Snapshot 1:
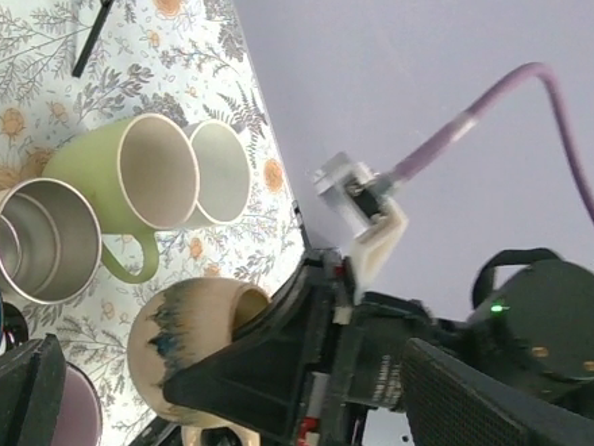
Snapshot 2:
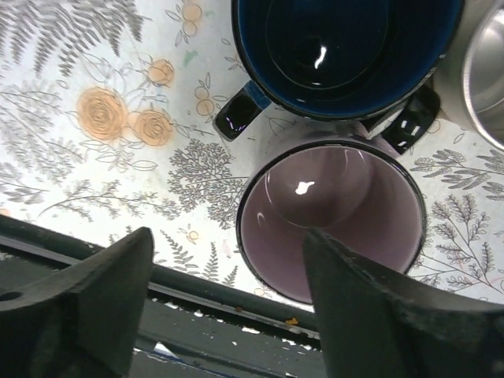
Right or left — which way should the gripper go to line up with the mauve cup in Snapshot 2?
right
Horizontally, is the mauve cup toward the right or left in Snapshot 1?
left
